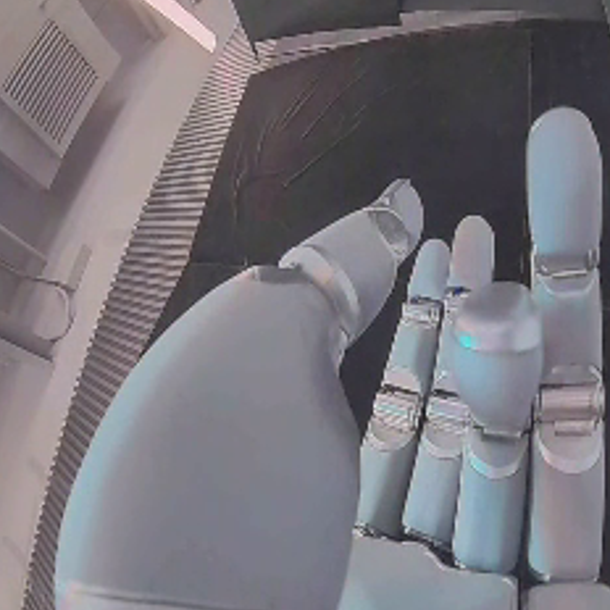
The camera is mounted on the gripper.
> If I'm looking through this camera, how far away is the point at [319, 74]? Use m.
Around 1.22 metres.
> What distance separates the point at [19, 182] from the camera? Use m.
Depth: 1.50 metres.
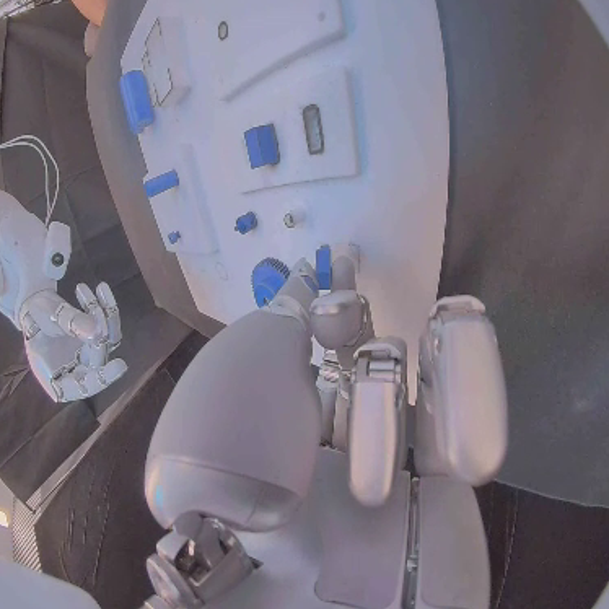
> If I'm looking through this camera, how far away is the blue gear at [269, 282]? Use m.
Around 0.21 metres.
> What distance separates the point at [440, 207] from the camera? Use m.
Depth: 0.11 metres.
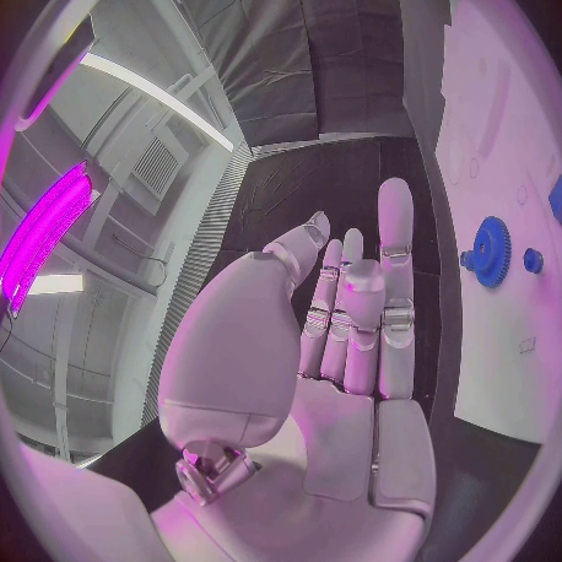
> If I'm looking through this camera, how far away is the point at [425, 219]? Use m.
Around 0.67 metres.
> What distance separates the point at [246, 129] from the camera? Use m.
Depth: 1.22 metres.
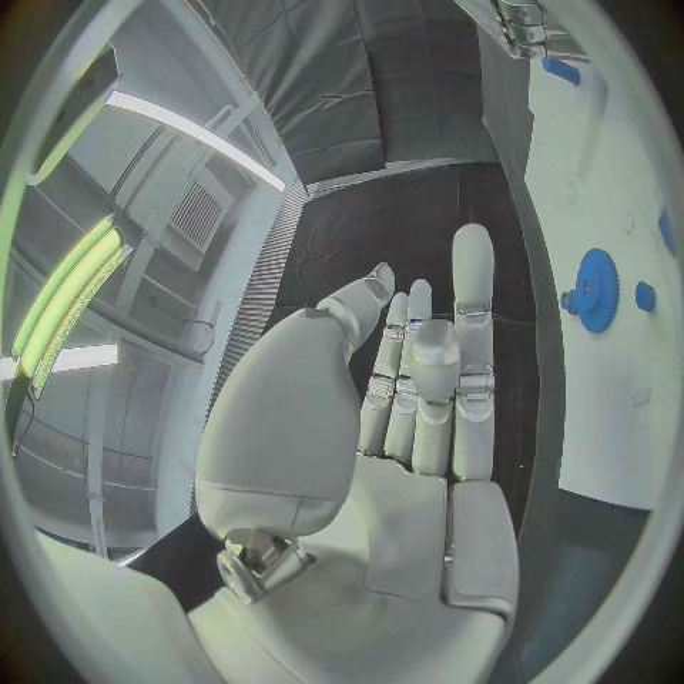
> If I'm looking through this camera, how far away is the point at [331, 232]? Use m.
Around 1.09 metres.
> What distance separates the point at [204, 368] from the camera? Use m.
Depth: 1.31 metres.
